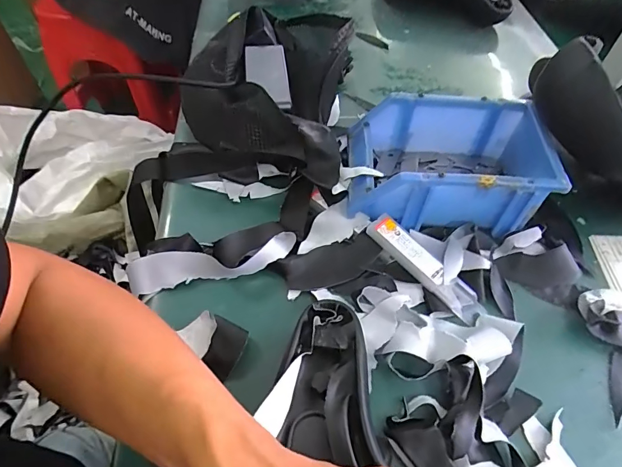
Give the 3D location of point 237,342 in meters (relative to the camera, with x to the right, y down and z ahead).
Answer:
(-0.058, 0.086, 0.322)

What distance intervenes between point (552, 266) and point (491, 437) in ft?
0.536

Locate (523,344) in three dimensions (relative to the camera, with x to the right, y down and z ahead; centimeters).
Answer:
(17.3, 9.1, 33.2)

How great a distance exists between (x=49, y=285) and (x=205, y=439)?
0.139 metres

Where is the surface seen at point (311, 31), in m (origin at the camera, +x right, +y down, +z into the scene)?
(0.001, -0.287, 0.579)

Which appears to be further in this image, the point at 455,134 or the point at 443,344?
the point at 455,134

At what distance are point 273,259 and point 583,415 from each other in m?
0.268

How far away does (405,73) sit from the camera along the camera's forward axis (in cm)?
57.2

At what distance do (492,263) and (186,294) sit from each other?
0.270 m

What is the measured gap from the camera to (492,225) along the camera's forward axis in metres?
0.389

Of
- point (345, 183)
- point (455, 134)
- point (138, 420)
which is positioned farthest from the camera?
point (455, 134)

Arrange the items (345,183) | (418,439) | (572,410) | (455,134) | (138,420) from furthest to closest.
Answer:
1. (455,134)
2. (345,183)
3. (572,410)
4. (418,439)
5. (138,420)

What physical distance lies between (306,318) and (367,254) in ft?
0.320

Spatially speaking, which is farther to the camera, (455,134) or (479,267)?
(455,134)

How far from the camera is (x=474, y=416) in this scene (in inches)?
10.87

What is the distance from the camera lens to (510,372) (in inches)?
12.43

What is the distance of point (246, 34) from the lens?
0.500 metres

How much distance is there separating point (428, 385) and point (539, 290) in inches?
5.76

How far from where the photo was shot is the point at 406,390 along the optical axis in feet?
1.011

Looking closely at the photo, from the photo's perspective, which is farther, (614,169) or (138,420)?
(614,169)

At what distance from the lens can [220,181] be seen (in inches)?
16.99

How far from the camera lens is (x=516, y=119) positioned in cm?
41.8

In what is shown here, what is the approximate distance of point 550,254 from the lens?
0.361 m
